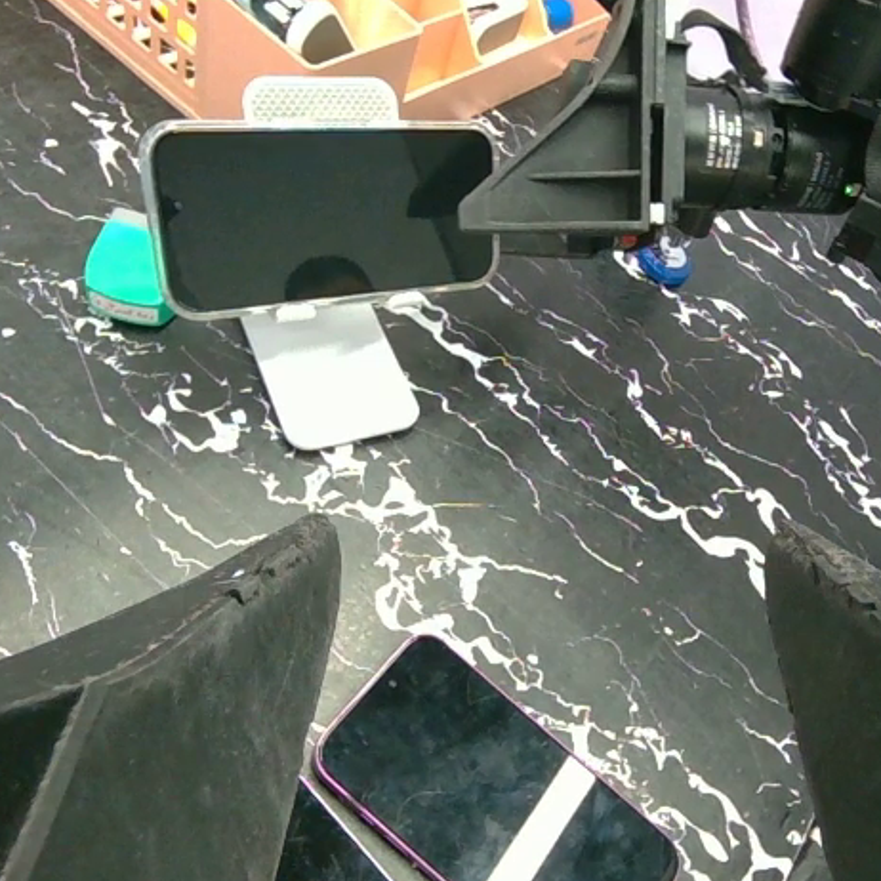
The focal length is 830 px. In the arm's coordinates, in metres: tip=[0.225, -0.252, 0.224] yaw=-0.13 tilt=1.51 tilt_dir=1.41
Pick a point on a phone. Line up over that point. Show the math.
Phone: at (306, 214)
Going straight down, the gripper lands at: (346, 784)
Error right in the picture: about -0.061 m
Error up in the picture: about 0.203 m
Picture right, in the arm's axes = (cos(yaw), sin(yaw)) = (cos(-0.13), sin(-0.13)) = (0.992, -0.130)
Picture up, in the arm's axes = (-sin(yaw), cos(yaw)) = (0.130, 0.992)
Move = error right * picture right + error up * picture up = -0.061 * (0.992, -0.130) + 0.203 * (0.130, 0.992) = (-0.034, 0.209) m
Goal = tip + move = (0.225, -0.252) + (-0.034, 0.209) = (0.191, -0.043) m
Distance to move = sqrt((-0.034)^2 + 0.209^2) = 0.212 m
Lined up before moving (within 0.02 m)? 0.212 >= 0.02, so no
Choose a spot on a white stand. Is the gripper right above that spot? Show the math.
White stand: at (338, 389)
Going straight down, the gripper lands at: (346, 784)
Error right in the picture: about -0.030 m
Error up in the picture: about 0.178 m
Picture right, in the arm's axes = (cos(yaw), sin(yaw)) = (cos(-0.13), sin(-0.13)) = (0.992, -0.130)
Picture up, in the arm's axes = (-sin(yaw), cos(yaw)) = (0.130, 0.992)
Move = error right * picture right + error up * picture up = -0.030 * (0.992, -0.130) + 0.178 * (0.130, 0.992) = (-0.007, 0.180) m
Goal = tip + move = (0.225, -0.252) + (-0.007, 0.180) = (0.218, -0.072) m
Distance to move = sqrt((-0.007)^2 + 0.180^2) = 0.180 m
Lined up (within 0.02 m)? 0.180 >= 0.02, so no
